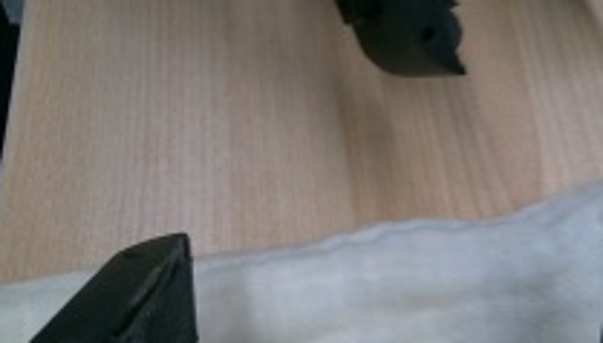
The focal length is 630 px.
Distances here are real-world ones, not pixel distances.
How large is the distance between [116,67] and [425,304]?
10.3 centimetres

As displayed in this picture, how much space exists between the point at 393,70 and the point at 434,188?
28 millimetres

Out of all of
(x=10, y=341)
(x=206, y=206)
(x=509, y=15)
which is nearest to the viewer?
(x=10, y=341)

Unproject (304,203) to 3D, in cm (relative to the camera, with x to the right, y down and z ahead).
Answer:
(0.1, 0.7, 14.1)

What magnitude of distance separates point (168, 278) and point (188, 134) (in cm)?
7.6

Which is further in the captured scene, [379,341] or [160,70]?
[160,70]

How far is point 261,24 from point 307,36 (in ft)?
0.04

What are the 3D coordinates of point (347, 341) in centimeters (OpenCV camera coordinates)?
(0.8, 3.0, 10.9)

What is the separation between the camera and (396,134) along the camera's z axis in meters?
0.15

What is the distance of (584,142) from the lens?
142mm

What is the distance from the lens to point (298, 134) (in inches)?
5.95

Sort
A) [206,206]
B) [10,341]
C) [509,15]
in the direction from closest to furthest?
[10,341] → [206,206] → [509,15]

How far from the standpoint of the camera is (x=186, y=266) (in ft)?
0.30

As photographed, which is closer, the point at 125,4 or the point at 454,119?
the point at 454,119

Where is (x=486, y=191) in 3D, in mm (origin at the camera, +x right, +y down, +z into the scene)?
(41, 5, 137)

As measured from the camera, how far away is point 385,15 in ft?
0.40

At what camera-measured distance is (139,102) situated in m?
0.16

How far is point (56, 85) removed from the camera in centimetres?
16.7

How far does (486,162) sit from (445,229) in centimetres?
2.6

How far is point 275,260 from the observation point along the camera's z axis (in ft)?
0.40

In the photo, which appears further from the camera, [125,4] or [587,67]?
[125,4]

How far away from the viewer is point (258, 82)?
0.528 ft
